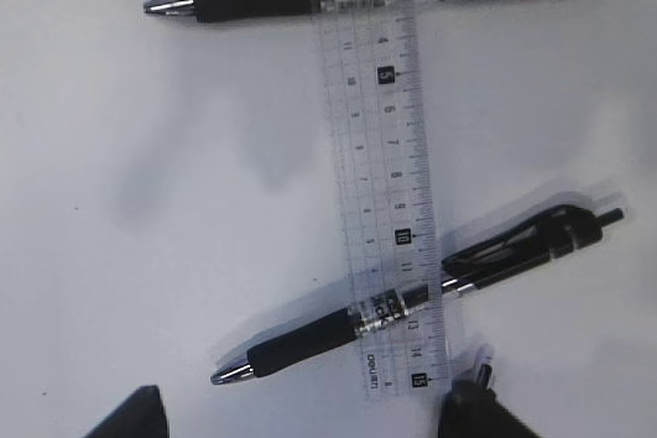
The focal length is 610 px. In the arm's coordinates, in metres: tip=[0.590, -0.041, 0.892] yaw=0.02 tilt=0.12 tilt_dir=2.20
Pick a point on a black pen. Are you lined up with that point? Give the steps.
Black pen: at (561, 229)
Going straight down, the gripper lands at: (313, 258)
Gap right in the image ~ 0.079 m
Gap up in the image ~ 0.014 m
Image right, in the arm's axes = (cos(yaw), sin(yaw)) = (cos(0.02), sin(0.02)) = (1.000, 0.020)
Image up, in the arm's axes = (-sin(yaw), cos(yaw)) = (-0.020, 1.000)
Move = gap right * image right + gap up * image up = 0.079 * (1.000, 0.020) + 0.014 * (-0.020, 1.000) = (0.079, 0.016) m
Target = tip + move = (0.590, -0.041) + (0.079, 0.016) = (0.669, -0.025) m
Distance to move = sqrt(0.079**2 + 0.016**2) = 0.081 m
Lined up (within 0.02 m)? 0.081 >= 0.02, so no
